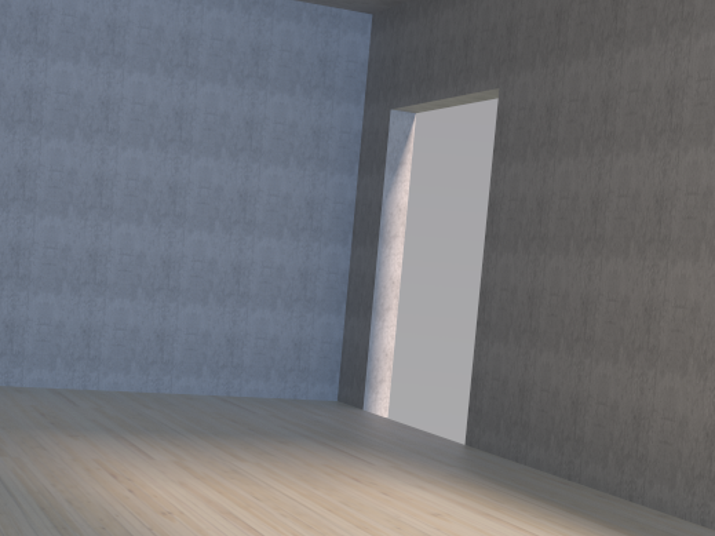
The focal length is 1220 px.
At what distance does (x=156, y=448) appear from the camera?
19.3 ft

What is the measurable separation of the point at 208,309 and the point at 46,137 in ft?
5.15

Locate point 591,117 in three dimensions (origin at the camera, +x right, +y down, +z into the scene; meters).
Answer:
(1.17, -0.75, 6.19)

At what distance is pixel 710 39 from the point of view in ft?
17.8

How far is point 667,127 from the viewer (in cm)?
563

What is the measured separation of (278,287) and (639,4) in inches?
139

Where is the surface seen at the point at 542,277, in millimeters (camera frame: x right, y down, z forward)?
(971, 53, 6462)

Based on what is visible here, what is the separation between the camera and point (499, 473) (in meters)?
6.10

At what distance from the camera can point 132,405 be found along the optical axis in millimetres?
7417

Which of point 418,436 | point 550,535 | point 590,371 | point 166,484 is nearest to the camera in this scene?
point 550,535

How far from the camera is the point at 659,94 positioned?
5710mm

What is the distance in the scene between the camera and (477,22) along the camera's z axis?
736 cm

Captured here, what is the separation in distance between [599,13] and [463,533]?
2.93 m

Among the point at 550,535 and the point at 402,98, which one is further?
the point at 402,98

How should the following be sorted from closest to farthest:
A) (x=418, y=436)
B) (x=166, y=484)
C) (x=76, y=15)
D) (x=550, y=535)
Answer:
(x=550, y=535)
(x=166, y=484)
(x=418, y=436)
(x=76, y=15)

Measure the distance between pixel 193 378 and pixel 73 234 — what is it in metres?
1.27

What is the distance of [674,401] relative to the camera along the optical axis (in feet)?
17.7

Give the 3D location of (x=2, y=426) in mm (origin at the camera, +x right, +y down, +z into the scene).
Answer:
(-1798, 801, 6109)

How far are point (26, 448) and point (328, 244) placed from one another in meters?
3.58

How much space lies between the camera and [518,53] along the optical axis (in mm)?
6892

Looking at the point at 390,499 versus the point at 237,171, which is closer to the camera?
the point at 390,499

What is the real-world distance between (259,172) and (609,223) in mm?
3175

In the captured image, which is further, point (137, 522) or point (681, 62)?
point (681, 62)
